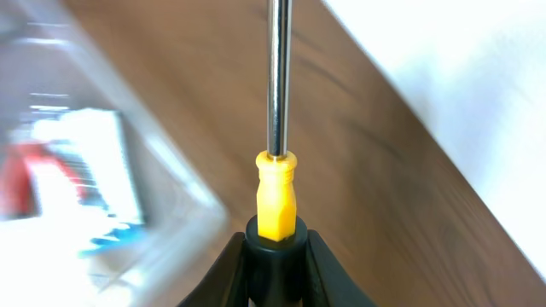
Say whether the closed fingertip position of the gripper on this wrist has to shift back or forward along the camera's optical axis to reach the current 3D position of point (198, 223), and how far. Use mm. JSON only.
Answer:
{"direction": "forward", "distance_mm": 243}

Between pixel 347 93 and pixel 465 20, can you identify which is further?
pixel 347 93

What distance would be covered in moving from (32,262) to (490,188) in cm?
58.4

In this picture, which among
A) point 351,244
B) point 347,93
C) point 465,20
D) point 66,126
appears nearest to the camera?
point 465,20

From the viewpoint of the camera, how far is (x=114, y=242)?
0.32 m

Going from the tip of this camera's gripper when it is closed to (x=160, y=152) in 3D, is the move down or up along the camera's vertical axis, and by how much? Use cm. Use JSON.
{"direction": "up", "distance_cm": 3.5}

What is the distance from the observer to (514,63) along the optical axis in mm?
265

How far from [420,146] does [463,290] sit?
219mm

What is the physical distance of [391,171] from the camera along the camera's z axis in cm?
39.9

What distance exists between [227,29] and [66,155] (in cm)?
25.2

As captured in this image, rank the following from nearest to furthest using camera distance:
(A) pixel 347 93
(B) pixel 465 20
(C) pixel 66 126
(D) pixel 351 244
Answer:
(B) pixel 465 20 → (C) pixel 66 126 → (D) pixel 351 244 → (A) pixel 347 93

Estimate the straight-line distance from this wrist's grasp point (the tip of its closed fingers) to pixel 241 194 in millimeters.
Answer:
262

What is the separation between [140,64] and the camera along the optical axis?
347mm

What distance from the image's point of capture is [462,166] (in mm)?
409

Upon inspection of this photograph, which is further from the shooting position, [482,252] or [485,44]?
[482,252]

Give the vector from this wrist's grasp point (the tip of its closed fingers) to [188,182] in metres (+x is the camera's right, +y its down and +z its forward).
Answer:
(-0.100, 0.002, 0.246)

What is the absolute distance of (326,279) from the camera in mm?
61

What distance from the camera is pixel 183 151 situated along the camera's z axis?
0.34m

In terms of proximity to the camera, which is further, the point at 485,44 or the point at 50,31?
the point at 50,31

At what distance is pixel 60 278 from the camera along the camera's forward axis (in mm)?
303

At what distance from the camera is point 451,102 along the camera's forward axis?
35.1 centimetres

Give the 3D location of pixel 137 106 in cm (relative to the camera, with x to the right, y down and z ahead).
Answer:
(-16.3, -5.7, 33.9)

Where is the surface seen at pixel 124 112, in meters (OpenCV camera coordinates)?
(-0.178, -0.049, 0.335)

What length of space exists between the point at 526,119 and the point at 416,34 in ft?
0.49

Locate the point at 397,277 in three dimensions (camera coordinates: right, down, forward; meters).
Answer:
(0.176, 0.174, 0.382)

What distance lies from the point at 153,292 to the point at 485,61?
444mm

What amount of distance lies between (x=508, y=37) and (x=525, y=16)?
2.3 centimetres
